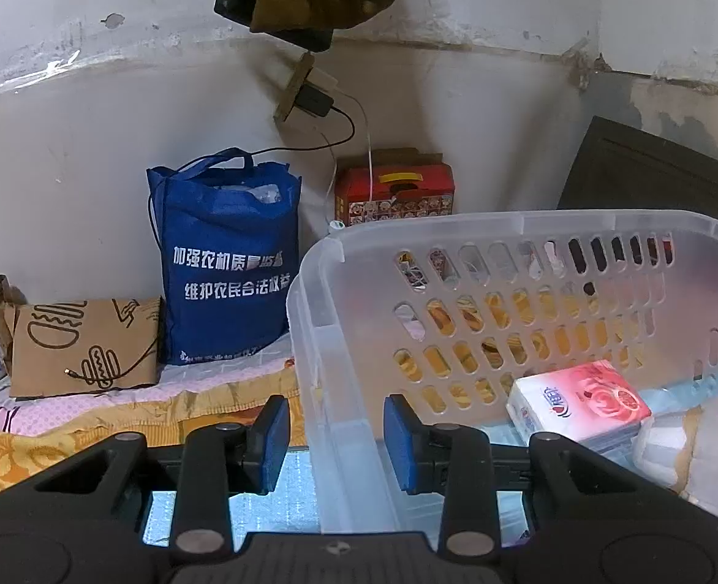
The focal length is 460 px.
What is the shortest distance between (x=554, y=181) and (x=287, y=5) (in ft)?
3.053

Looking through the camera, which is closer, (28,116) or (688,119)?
(28,116)

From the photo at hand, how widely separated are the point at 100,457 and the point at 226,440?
0.027m

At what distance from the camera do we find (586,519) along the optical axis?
61 mm

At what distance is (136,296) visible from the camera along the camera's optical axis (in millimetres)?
858

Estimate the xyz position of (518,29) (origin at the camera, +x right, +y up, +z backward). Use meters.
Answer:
(0.394, 0.638, -0.931)

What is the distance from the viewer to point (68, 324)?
29.92 inches

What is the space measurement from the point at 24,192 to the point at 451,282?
32.04 inches

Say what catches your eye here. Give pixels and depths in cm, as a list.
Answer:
- basket (315, 309): 15.8 cm

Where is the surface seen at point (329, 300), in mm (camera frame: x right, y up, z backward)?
(-11, -3, -163)

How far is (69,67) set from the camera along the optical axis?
23.89 inches

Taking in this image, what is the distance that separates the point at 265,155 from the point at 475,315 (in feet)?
2.343

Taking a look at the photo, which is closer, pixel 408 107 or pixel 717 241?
pixel 717 241

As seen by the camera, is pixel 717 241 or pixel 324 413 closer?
pixel 324 413

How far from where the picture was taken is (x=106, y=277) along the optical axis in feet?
2.663

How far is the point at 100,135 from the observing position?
688 millimetres

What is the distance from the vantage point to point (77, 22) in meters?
0.577

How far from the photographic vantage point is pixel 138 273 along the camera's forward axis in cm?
83.9
